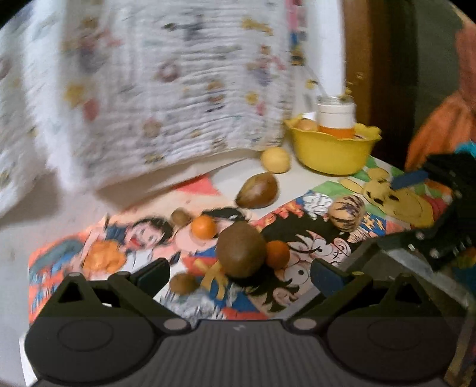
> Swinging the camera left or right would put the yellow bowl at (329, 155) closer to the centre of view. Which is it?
right
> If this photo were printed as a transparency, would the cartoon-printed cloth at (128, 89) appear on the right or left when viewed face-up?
left
